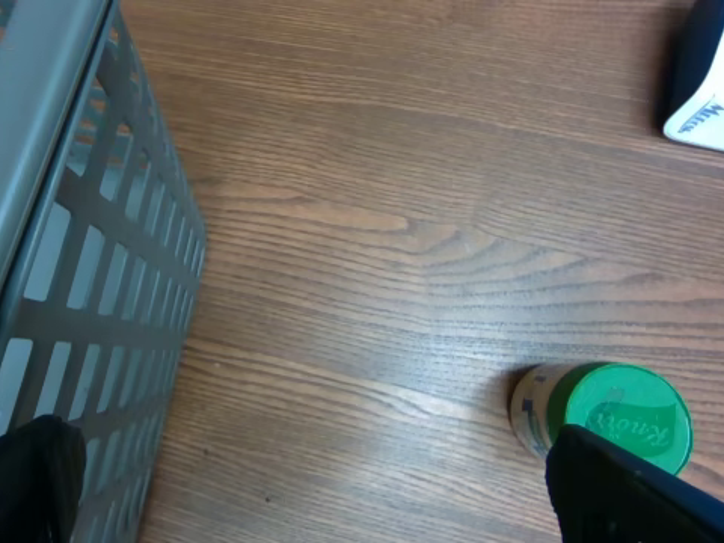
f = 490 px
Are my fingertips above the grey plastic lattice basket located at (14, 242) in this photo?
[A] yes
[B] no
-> [B] no
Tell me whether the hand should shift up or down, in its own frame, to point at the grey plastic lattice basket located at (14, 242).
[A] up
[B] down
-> [A] up
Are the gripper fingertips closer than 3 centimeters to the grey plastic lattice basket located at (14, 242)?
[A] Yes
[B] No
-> [B] No
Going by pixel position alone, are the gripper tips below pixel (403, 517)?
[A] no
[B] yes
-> [A] no
